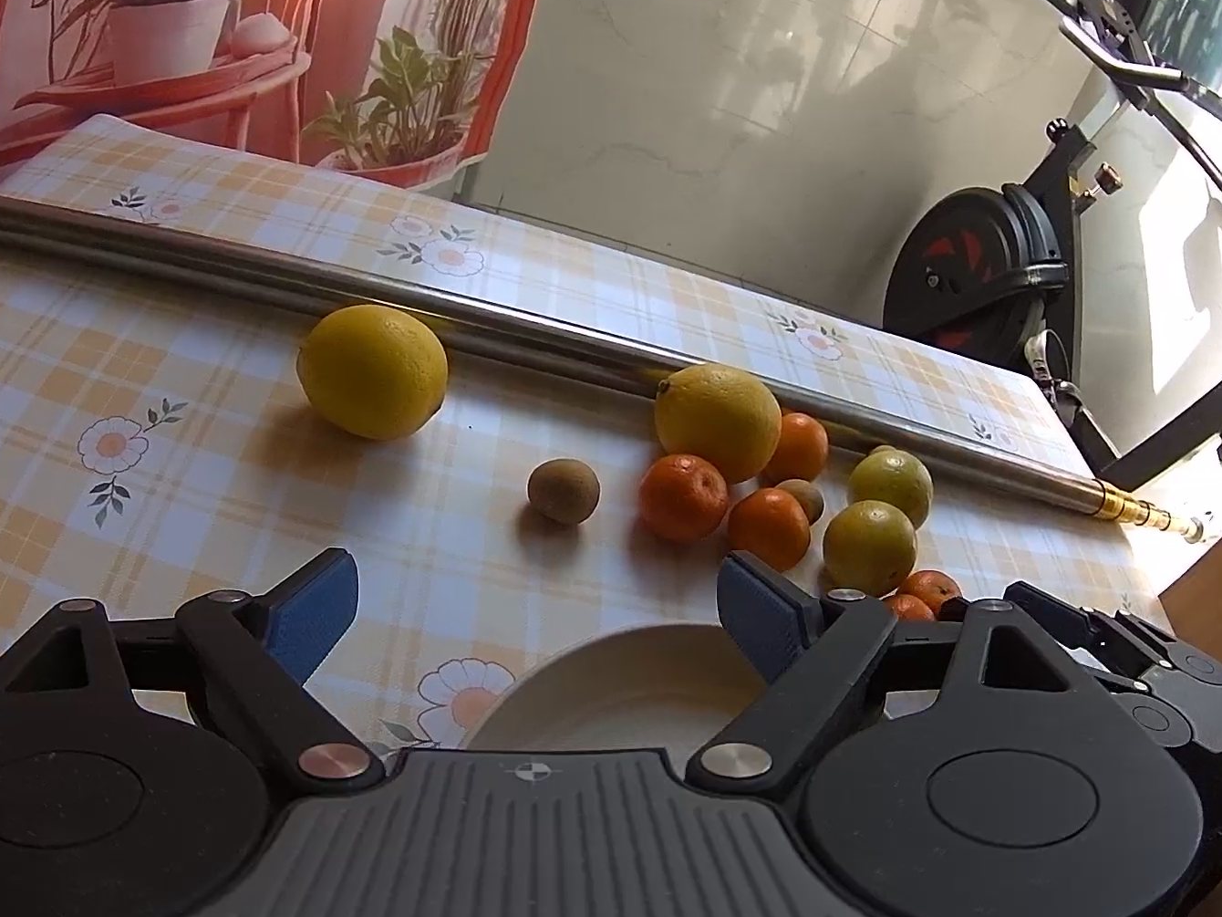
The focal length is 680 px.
Accounting for perspective, the smaller of the lemon at pixel <373, 370> and the small brown fruit at pixel <563, 490> is the small brown fruit.
To place the small brown fruit at pixel <563, 490> at the lemon at pixel <373, 370>, the robot would have to move it horizontally to the left in the image.
